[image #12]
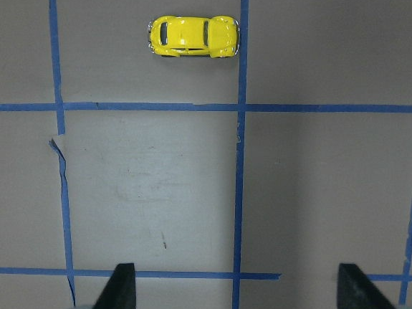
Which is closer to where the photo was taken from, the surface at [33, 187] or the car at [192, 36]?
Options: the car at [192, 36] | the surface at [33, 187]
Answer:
the car at [192, 36]
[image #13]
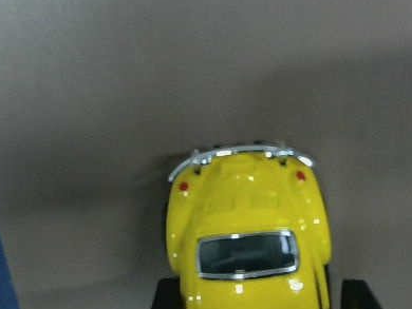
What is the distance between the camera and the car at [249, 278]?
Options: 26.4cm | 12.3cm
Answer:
12.3cm
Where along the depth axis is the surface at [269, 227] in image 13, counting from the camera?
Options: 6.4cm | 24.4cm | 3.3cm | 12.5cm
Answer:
12.5cm
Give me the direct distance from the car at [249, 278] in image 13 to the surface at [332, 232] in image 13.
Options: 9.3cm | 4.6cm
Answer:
4.6cm
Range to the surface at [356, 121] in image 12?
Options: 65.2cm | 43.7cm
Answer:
43.7cm
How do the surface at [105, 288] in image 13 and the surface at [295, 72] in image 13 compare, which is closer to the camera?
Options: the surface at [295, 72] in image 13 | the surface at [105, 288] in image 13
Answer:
the surface at [295, 72] in image 13
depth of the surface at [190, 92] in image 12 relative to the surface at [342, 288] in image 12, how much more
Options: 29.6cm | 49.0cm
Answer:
29.6cm
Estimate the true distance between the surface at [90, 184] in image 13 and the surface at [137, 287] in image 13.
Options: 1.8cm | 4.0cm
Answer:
4.0cm
